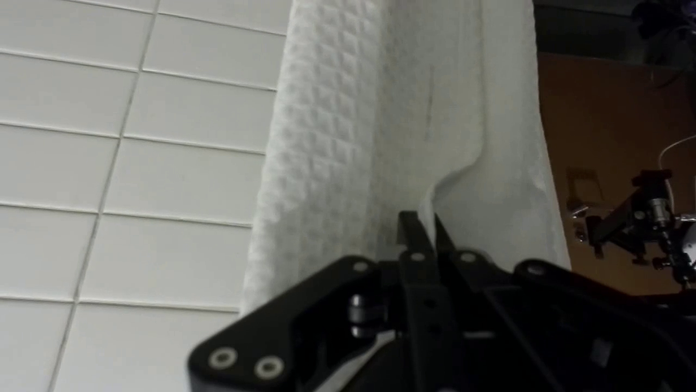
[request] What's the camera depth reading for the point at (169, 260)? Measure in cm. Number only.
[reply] 38.2
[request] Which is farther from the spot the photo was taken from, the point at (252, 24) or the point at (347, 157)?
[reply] point at (252, 24)
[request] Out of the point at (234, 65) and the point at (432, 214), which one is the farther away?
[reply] point at (234, 65)
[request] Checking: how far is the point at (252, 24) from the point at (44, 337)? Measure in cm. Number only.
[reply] 37.7
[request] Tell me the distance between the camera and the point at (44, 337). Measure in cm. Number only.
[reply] 36.2
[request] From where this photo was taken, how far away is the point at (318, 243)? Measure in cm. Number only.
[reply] 16.5
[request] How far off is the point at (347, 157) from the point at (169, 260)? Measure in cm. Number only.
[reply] 27.9
